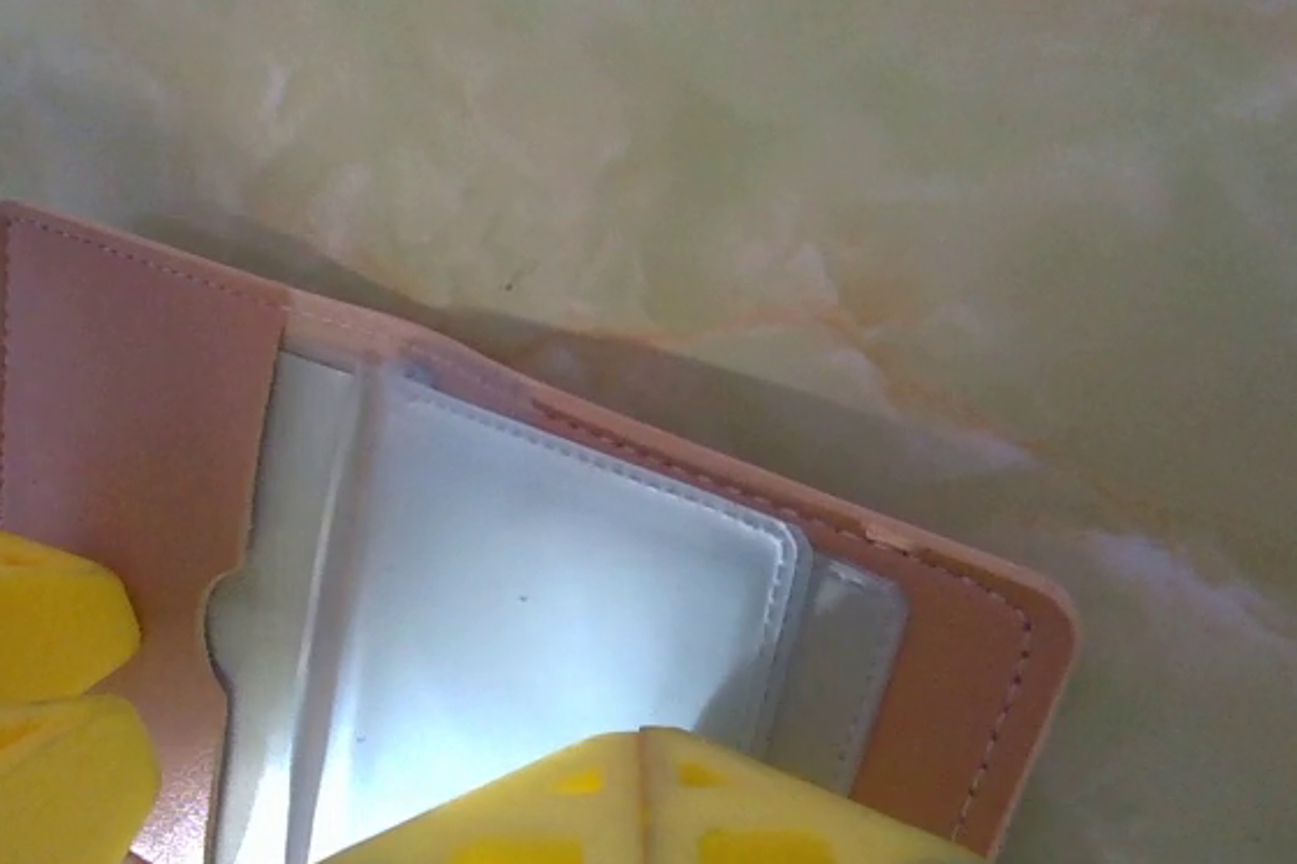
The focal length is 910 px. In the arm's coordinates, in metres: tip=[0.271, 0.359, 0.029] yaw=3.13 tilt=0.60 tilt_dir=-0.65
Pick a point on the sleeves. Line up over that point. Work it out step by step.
Sleeves: at (547, 628)
Where the gripper would land: (673, 743)
Offset right in the image ≈ -0.015 m
Offset up in the image ≈ 0.012 m
Image right, in the arm's axes = (cos(yaw), sin(yaw)) = (cos(3.13), sin(3.13)) = (-1.000, 0.012)
Image up, in the arm's axes = (-sin(yaw), cos(yaw)) = (-0.012, -1.000)
Move = offset right × image right + offset up × image up = -0.015 × (-1.000, 0.012) + 0.012 × (-0.012, -1.000) = (0.015, -0.012) m
New position = tip + move = (0.271, 0.359) + (0.015, -0.012) = (0.286, 0.347) m
Distance to move = √(0.015² + (-0.012)²) = 0.019 m
Lined up already (within 0.02 m)? 0.019 < 0.02, so yes
